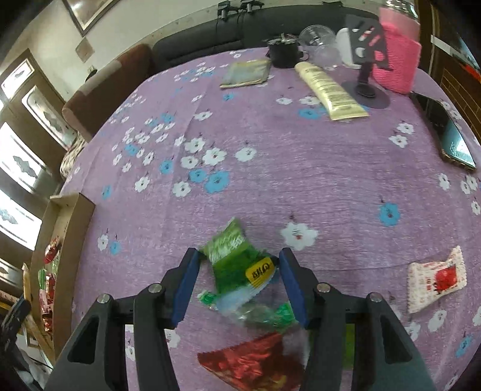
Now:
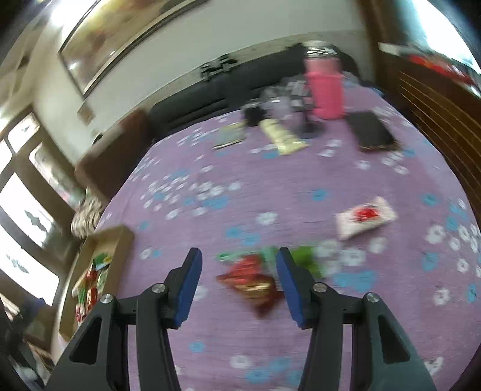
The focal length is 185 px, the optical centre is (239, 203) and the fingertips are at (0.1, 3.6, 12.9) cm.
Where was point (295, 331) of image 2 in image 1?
out of view
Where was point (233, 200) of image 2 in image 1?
[238, 182]
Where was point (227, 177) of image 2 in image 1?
[233, 135]
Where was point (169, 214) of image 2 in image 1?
[138, 182]
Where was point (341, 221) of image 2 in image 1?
[418, 282]
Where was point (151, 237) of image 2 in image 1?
[113, 214]
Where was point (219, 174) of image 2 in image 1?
[221, 127]
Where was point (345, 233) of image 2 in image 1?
[419, 305]
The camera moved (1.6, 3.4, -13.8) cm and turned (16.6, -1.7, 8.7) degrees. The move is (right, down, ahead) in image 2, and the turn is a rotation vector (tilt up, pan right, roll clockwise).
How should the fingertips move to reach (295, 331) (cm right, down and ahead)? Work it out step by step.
Same point in image 1: out of view, so can't triangulate
Depth: about 14.6 cm
Right of the camera: about 5.5 cm
Down from the camera: about 12.8 cm
Offset = (right, down, depth) - fingertips = (5.5, 12.8, 14.6) - (0.1, 3.6, 12.9) = (5.4, 9.2, 1.7) cm
Would the fingertips close on that exact spot? no
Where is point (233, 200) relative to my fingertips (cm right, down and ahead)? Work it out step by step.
Same point in image 1: (238, 182)
Lens distortion: small
Without the rotation = (238, 182) rotated by (-16.6, 1.7, -8.7) degrees = (244, 236)
Parallax in y = 236 - 200 = 36 px
Pixels from centre = 236 - 203 = 33 px
Depth = (focal length * move down - pixels from centre * move ahead) / parallax = (185 * 3.4 - 33 * (-13.8)) / 36 = (629 - (-455.4)) / 36 = 1084.4 / 36 = 30.1 cm
Right of the camera: about -1.1 cm
Down from the camera: about -0.4 cm
Offset = (right, down, depth) - fingertips = (-1.1, -0.4, 30.1) - (0.1, 3.6, 12.9) = (-1.2, -4.0, 17.2) cm
Would the fingertips close on that exact spot? no
